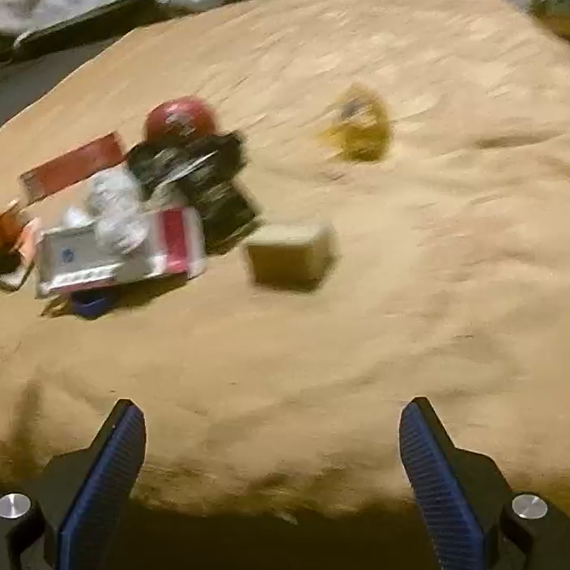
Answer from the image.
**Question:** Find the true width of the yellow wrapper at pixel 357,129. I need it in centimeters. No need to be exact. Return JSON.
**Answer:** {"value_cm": 6}

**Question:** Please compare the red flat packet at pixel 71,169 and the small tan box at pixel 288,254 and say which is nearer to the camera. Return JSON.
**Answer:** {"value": "small tan box"}

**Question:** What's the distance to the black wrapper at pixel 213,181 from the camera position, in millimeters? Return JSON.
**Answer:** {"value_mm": 411}

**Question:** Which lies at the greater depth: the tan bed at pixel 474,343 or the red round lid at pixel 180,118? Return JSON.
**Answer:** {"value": "red round lid"}

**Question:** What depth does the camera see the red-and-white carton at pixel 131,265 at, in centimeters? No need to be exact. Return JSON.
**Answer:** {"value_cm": 39}

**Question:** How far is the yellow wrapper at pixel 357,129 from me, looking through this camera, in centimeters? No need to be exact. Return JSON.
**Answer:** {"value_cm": 46}

